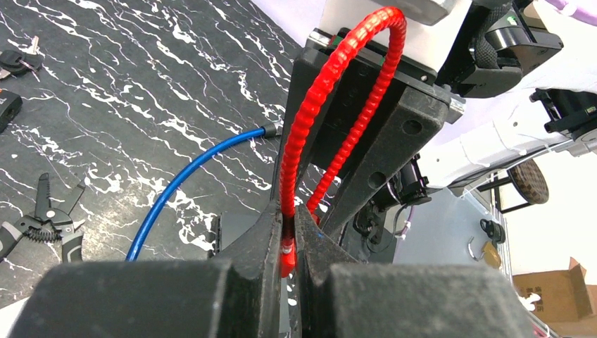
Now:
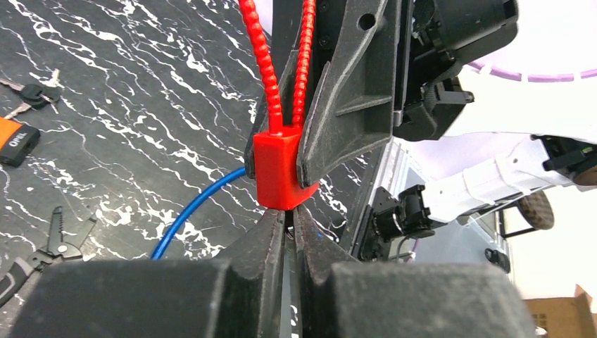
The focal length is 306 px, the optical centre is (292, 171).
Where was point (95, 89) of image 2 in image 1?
[78, 58]
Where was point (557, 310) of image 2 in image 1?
[552, 283]
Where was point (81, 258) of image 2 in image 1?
[71, 223]
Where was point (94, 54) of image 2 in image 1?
[75, 22]
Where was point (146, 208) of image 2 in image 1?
[136, 176]
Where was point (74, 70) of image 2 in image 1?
[54, 38]
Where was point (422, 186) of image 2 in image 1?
[416, 156]
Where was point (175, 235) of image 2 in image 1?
[167, 203]
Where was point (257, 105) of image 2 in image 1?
[246, 77]
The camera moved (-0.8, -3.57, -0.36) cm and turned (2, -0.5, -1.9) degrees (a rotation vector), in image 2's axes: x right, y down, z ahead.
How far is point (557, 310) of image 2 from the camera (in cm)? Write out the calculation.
Same point in image 1: (552, 283)
Lens distortion: small
Without the rotation = (552, 283) rotated by (-2, 0.5, 1.9) degrees = (556, 305)
Shift in y = 305 - 310 = -5 px, too small to triangulate
Depth: about 181.1 cm
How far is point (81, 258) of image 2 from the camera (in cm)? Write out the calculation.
Same point in image 1: (71, 223)
Lens distortion: small
Without the rotation = (71, 223) rotated by (-2, 0.5, 1.9) degrees = (72, 226)
Shift in y = 226 - 258 = -32 px
Pixels from centre = 226 - 171 = 55 px
Depth = (focal length * move down - pixels from centre * move ahead) / shift = (306 * (-3.57) - 55 * (-0.36)) / (-32) = (-1092.42 - (-19.8)) / (-32) = -1072.62 / (-32) = 33.5 cm
